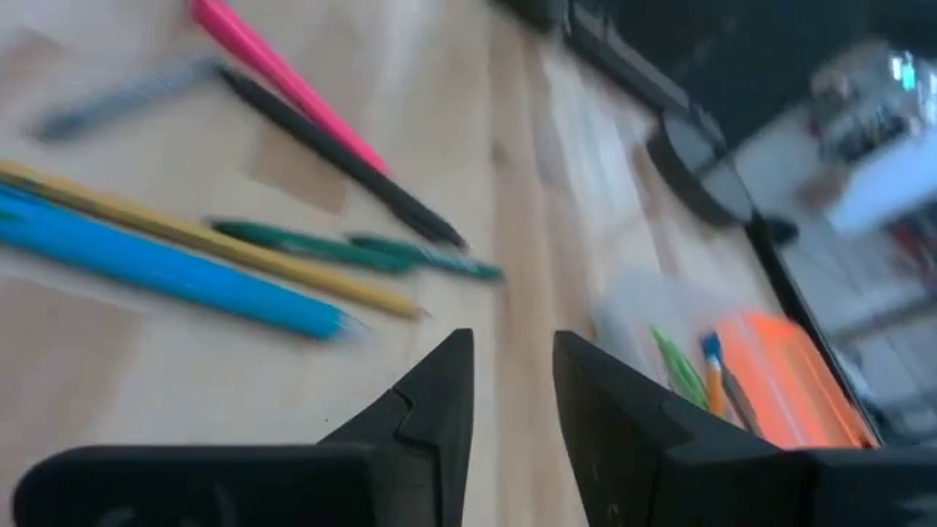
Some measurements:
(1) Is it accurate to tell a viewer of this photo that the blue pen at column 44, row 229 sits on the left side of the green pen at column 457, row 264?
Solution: Yes
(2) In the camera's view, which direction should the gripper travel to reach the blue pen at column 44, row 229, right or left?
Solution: Left
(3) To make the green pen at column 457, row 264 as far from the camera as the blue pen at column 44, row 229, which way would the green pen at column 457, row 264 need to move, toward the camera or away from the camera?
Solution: Toward the camera
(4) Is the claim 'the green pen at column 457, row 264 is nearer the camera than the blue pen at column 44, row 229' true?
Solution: No
